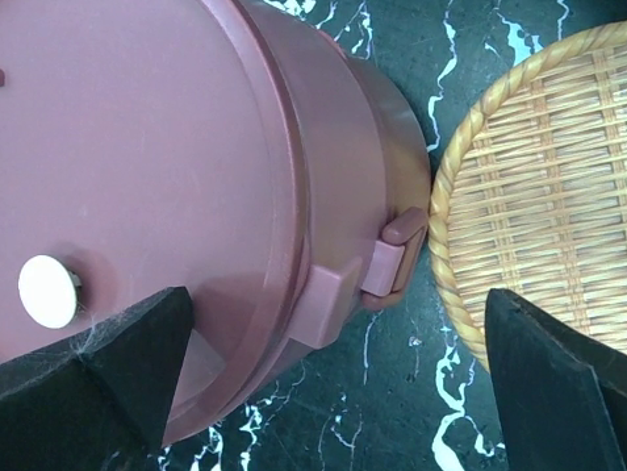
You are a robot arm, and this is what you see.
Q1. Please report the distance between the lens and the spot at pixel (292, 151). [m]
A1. Around 0.13 m.

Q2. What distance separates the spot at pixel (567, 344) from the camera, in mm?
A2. About 97 mm from the camera.

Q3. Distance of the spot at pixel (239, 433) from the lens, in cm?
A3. About 35 cm from the camera.

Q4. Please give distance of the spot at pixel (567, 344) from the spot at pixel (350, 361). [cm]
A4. ~23 cm

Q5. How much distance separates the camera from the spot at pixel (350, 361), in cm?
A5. Estimated at 32 cm.

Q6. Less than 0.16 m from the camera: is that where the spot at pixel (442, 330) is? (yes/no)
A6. No

